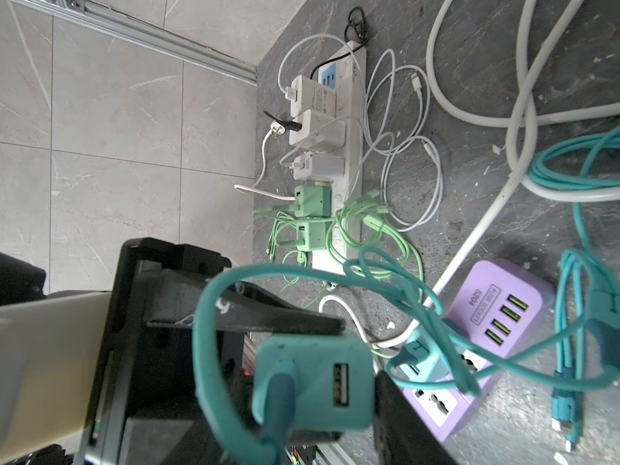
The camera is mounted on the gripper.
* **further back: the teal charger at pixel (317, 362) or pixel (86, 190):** Pixel (86, 190)
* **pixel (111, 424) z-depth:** 103 mm
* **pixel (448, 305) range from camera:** 259 mm
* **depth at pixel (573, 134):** 185 mm
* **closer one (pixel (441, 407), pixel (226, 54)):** Pixel (441, 407)
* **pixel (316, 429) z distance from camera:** 87 mm
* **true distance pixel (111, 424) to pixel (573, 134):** 311 mm
